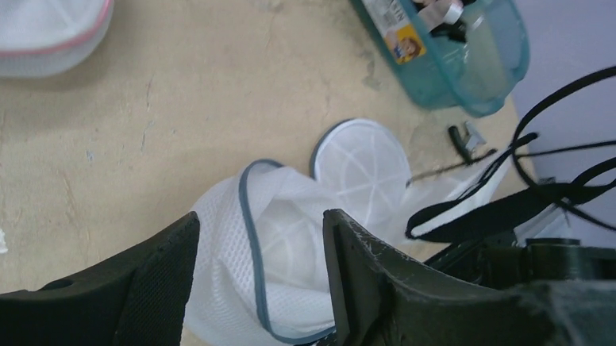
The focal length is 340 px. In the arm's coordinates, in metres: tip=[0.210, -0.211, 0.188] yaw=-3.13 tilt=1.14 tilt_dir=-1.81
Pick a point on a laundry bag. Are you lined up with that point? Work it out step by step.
Laundry bag: pixel (28, 12)
Going straight down, the gripper lands at: (177, 229)
Offset right in the image ≈ -0.113 m
Offset up in the image ≈ 0.114 m
Image right, in the arm's axes = (cos(yaw), sin(yaw)) = (cos(-3.13), sin(-3.13)) = (-1.000, -0.012)
Image up, in the arm's axes = (-sin(yaw), cos(yaw)) = (0.012, -1.000)
Move = offset right × image right + offset up × image up = -0.113 × (-1.000, -0.012) + 0.114 × (0.012, -1.000) = (0.114, -0.113) m
Goal = tip + move = (0.210, -0.211) + (0.114, -0.113) = (0.324, -0.324) m
Length of the move = √(0.114² + (-0.113)²) = 0.161 m
Lined up (within 0.02 m)? 0.161 ≥ 0.02, so no
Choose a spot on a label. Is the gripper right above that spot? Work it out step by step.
Label: pixel (385, 10)
Going straight down, the gripper lands at: (177, 229)
Offset right in the image ≈ 0.215 m
Offset up in the image ≈ 0.265 m
Image right, in the arm's axes = (cos(yaw), sin(yaw)) = (cos(-3.13), sin(-3.13)) = (-1.000, -0.012)
Image up, in the arm's axes = (-sin(yaw), cos(yaw)) = (0.012, -1.000)
Move = offset right × image right + offset up × image up = 0.215 × (-1.000, -0.012) + 0.265 × (0.012, -1.000) = (-0.212, -0.268) m
Goal = tip + move = (0.210, -0.211) + (-0.212, -0.268) = (-0.002, -0.479) m
Length of the move = √((-0.212)² + (-0.268)²) = 0.342 m
Lined up (within 0.02 m)? 0.342 ≥ 0.02, so no
